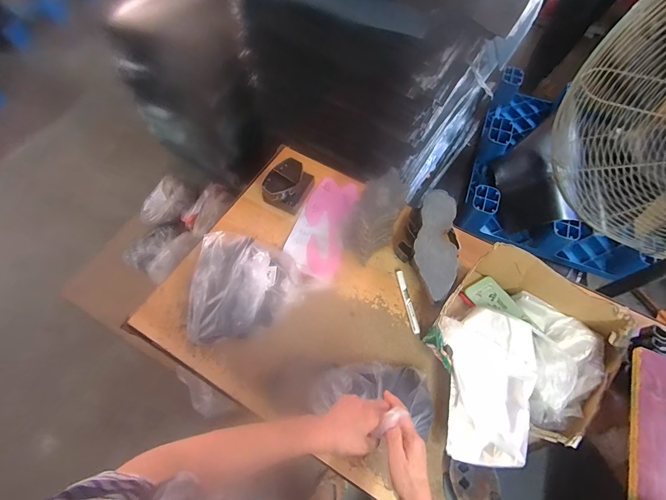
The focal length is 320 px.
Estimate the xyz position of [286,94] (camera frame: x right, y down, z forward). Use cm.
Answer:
(-17.2, -57.6, 119.5)

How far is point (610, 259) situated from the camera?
1.216m

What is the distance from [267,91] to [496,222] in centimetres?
96.5

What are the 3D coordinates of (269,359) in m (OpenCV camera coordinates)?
(-0.133, 0.230, 0.677)

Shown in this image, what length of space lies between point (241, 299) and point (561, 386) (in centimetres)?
61.8

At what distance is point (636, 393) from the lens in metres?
0.526

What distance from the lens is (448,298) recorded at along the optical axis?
0.654 metres

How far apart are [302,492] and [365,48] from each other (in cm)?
149.5

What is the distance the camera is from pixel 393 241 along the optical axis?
2.660 ft

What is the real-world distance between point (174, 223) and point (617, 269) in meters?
1.897

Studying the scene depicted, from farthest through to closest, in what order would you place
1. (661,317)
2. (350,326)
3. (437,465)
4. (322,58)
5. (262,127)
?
(661,317) → (262,127) → (322,58) → (350,326) → (437,465)

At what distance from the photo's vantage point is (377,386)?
583 millimetres

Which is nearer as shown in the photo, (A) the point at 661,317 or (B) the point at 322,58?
(B) the point at 322,58

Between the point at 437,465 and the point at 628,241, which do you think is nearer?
the point at 437,465

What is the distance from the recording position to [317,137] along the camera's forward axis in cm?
128.8

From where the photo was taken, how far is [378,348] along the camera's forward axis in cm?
70.7

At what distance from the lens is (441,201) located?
30.76 inches

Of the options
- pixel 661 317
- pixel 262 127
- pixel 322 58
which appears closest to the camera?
pixel 322 58

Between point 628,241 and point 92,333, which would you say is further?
point 92,333

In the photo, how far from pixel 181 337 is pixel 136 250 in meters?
1.018

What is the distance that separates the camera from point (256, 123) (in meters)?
1.265

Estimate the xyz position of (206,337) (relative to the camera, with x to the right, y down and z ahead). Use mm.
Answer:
(-256, 177, 651)

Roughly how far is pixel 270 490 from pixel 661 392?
3.568ft
